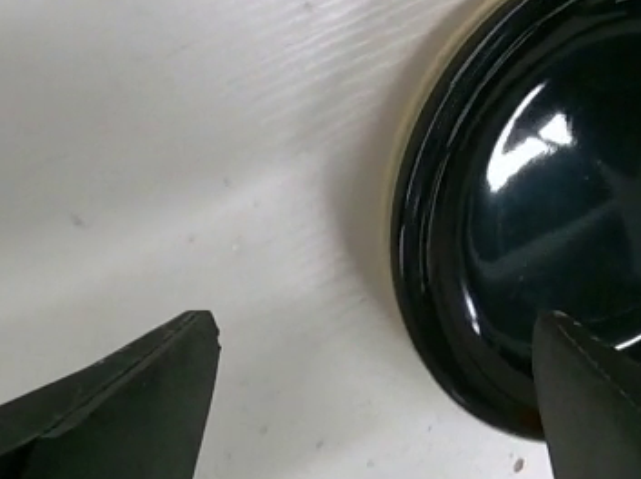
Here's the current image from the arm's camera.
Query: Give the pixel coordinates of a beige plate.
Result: no beige plate in this image
